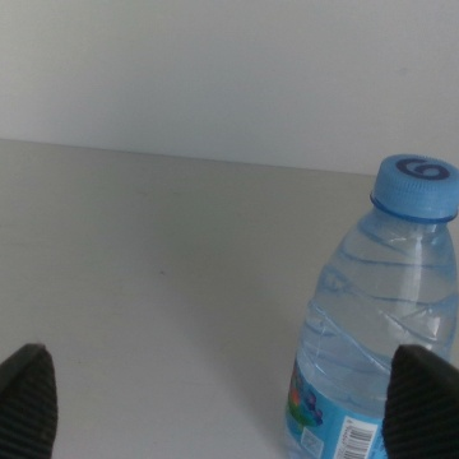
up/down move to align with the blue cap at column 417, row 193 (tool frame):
1 centimetre up
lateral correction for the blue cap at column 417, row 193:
right
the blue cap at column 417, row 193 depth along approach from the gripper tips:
10 centimetres
